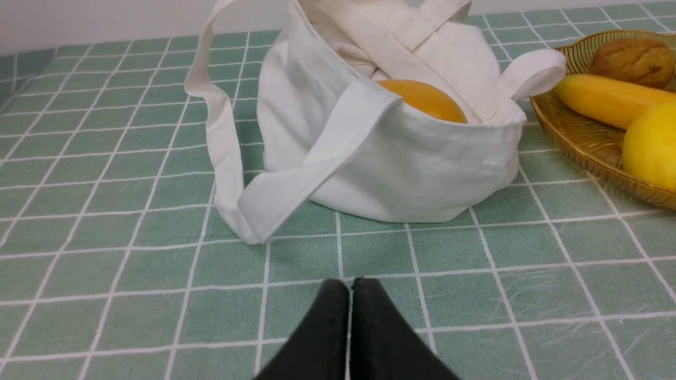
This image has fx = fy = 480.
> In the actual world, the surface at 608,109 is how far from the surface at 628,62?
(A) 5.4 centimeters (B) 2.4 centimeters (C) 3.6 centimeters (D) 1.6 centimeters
A
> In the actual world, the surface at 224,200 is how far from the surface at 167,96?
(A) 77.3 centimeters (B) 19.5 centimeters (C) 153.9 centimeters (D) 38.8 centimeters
B
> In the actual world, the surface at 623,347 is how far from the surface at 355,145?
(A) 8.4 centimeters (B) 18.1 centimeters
B
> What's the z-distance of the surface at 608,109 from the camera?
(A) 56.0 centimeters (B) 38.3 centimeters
B
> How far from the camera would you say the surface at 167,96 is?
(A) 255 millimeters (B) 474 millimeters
B
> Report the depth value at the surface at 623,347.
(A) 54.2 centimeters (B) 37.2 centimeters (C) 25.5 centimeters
C
